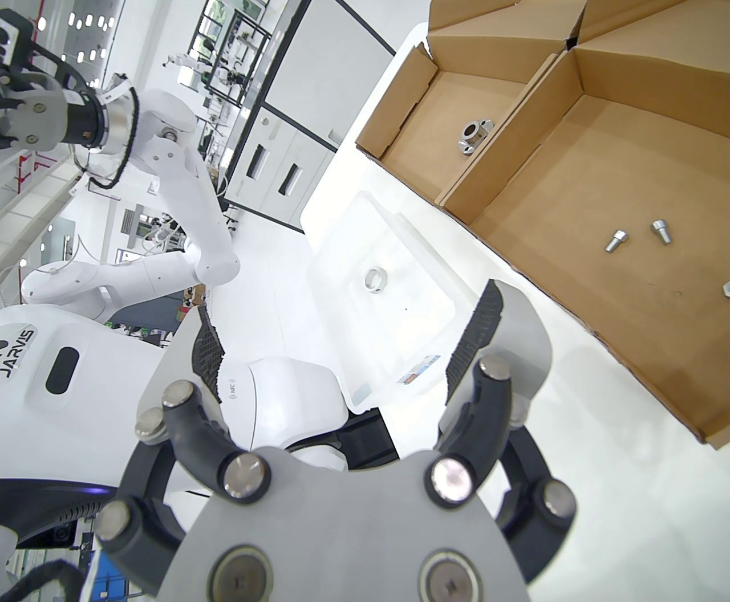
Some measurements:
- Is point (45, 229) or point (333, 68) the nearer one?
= point (333, 68)
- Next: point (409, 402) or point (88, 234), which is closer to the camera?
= point (409, 402)
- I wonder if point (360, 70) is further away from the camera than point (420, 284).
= yes
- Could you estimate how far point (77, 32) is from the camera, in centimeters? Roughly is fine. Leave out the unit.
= 421
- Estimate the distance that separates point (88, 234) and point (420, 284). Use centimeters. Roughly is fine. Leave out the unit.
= 708
